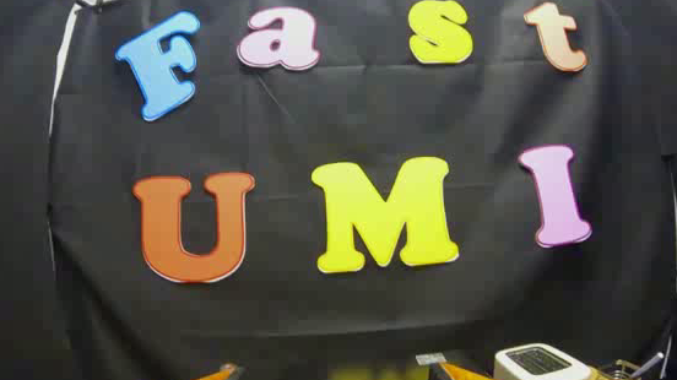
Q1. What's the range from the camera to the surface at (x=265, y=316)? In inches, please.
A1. It's 33.4in away.

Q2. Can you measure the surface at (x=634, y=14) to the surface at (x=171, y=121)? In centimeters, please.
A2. My estimate is 142.6cm.

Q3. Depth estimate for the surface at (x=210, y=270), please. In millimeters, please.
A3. It's about 868mm away.

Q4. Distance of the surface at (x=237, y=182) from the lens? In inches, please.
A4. Close to 35.7in.

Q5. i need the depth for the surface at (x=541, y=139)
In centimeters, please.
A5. It's 91.7cm away.

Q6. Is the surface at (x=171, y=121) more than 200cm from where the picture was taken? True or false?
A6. false

